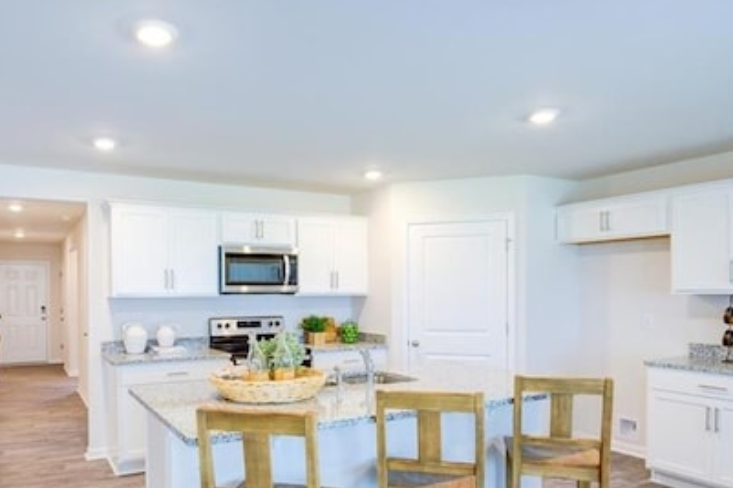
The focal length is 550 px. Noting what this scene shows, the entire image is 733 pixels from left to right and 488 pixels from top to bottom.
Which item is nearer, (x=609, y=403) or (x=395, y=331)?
(x=609, y=403)

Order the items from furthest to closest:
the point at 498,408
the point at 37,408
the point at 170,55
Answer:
the point at 37,408, the point at 498,408, the point at 170,55

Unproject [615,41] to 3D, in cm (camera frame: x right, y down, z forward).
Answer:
(99, -82, 251)

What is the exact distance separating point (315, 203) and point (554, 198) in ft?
7.42

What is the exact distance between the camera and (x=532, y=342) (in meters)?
5.03

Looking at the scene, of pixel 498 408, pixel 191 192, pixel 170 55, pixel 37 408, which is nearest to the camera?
pixel 170 55

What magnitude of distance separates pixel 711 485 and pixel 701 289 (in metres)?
1.35

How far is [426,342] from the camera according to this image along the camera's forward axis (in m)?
5.19

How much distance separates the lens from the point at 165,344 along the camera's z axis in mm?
4495

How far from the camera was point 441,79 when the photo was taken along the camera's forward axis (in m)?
2.84

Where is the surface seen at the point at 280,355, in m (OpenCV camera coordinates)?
(-0.42, 0.54, 2.58)

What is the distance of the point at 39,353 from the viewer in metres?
9.81

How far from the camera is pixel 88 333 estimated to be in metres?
4.48

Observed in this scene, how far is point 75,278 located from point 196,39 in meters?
5.73

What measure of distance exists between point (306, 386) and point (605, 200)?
3.50 meters

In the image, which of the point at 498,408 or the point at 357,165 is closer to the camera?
the point at 498,408

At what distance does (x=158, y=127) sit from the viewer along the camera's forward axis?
336 centimetres

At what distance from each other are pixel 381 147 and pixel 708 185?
2.35 metres

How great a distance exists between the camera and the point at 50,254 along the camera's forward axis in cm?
1002

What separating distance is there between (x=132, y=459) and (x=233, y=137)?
102 inches

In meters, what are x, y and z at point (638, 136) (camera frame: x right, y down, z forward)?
(1.77, -0.69, 4.03)

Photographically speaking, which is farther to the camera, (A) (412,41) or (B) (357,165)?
(B) (357,165)

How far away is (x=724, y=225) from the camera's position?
4258mm
